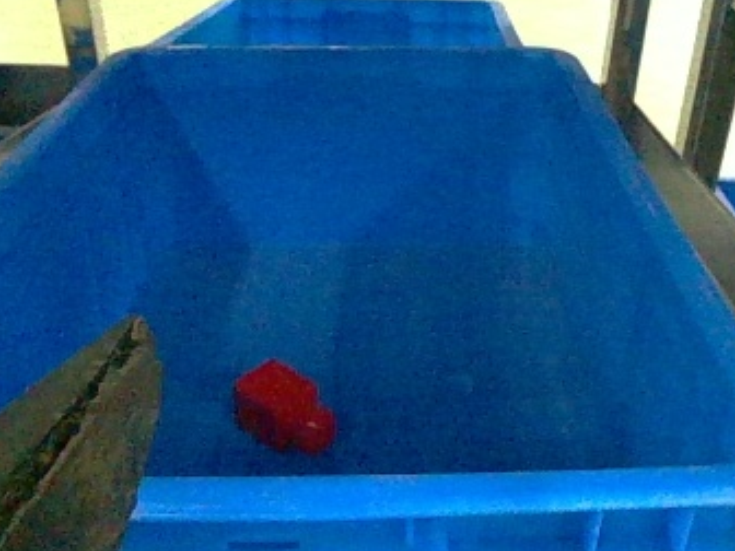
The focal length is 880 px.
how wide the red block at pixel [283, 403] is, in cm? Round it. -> 4 centimeters
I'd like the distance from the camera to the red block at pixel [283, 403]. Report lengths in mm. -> It's 477 millimeters away.
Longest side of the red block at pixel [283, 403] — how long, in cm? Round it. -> I'd guess 6 centimeters.
